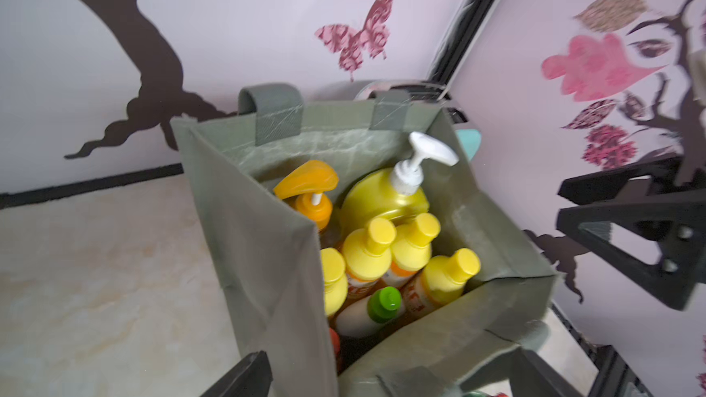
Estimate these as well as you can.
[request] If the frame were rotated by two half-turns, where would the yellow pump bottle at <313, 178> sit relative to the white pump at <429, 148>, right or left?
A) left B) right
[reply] A
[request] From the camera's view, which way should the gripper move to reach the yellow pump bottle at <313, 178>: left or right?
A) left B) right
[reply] A
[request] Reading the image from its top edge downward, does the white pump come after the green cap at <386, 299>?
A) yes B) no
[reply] B
